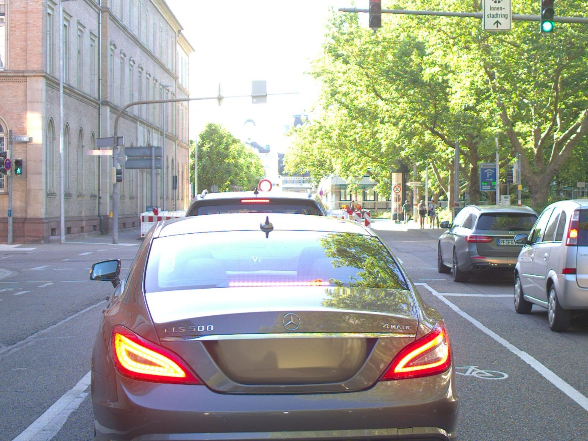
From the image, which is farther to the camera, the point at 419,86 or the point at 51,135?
the point at 419,86

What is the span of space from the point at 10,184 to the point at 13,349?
32672 millimetres

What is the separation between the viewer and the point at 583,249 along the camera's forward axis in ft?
47.4

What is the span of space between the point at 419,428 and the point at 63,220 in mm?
41256

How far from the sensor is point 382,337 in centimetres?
575

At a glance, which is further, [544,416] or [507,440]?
[544,416]

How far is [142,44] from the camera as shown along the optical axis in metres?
65.4

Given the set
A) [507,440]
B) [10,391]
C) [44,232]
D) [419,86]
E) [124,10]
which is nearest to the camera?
[507,440]

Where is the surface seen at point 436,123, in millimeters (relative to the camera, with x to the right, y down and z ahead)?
(8569, -5810, 75491)

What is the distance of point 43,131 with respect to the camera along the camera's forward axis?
146 ft

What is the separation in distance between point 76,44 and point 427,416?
4557 cm

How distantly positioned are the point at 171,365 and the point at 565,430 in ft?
12.2

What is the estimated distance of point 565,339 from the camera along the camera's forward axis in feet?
47.0

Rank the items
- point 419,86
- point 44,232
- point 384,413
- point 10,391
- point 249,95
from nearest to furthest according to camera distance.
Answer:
point 384,413, point 10,391, point 44,232, point 249,95, point 419,86

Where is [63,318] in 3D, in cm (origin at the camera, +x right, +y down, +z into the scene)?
(-307, 130, 1679)

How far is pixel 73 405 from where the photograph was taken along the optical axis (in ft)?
31.3

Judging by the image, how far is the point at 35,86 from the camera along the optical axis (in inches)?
1751

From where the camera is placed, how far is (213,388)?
5.68 metres

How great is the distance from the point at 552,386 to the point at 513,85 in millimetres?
44900

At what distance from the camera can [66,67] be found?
4691 centimetres

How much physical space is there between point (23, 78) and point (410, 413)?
40448 millimetres

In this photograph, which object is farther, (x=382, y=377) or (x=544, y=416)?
(x=544, y=416)

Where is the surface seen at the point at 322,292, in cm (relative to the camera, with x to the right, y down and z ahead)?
(14, 35, 618)
